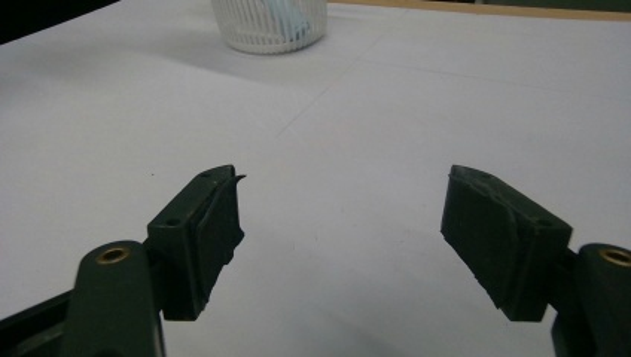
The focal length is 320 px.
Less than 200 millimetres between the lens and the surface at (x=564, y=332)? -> yep
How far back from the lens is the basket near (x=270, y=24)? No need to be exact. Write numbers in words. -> three hundred thirteen millimetres
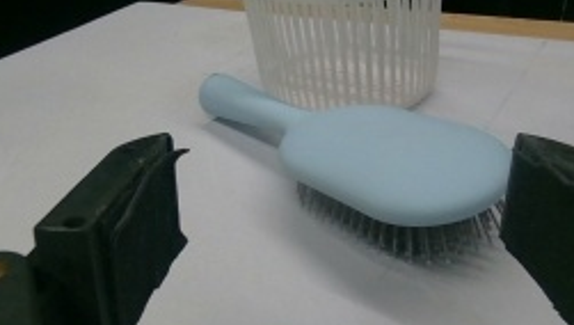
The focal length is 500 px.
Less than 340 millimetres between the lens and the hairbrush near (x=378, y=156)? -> yep
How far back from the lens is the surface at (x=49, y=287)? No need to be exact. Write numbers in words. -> sixty-nine millimetres
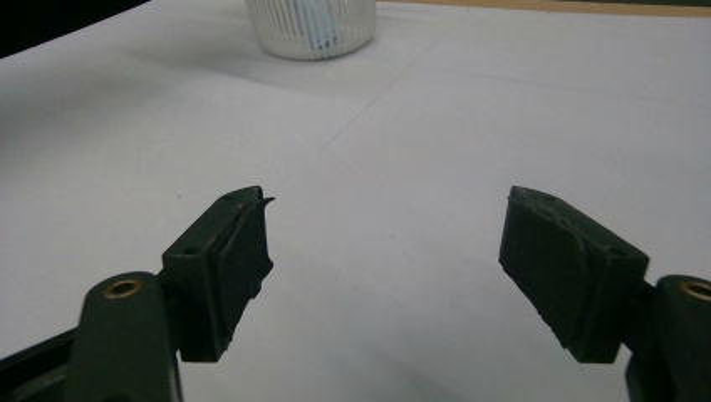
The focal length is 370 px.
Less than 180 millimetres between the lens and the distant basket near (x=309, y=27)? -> nope
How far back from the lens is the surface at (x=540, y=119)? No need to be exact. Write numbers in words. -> two hundred thirty-seven millimetres
